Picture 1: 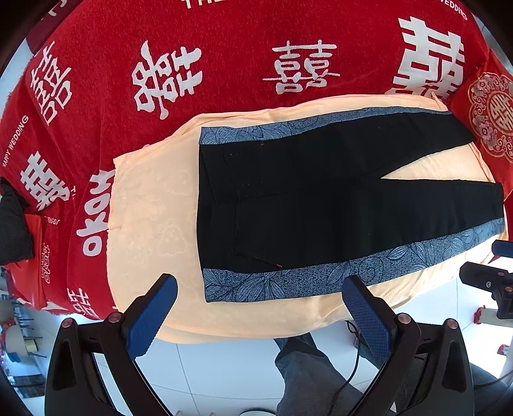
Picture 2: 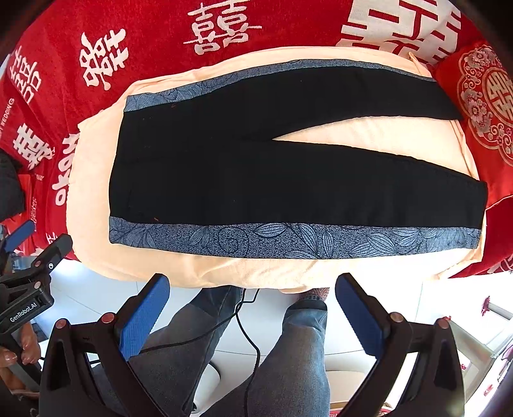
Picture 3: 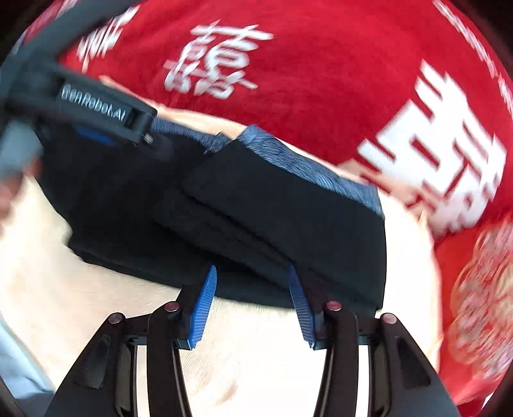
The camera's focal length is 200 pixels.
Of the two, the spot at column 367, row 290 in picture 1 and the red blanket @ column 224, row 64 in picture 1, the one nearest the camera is the spot at column 367, row 290 in picture 1.
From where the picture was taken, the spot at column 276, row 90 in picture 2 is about 0.322 m away.
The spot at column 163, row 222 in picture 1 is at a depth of 0.404 m.
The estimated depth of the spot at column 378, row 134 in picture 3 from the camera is 0.237 m.
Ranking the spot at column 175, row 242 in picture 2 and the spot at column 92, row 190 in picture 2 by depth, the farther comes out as the spot at column 92, row 190 in picture 2.
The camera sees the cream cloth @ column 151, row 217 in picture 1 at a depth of 0.413 m.
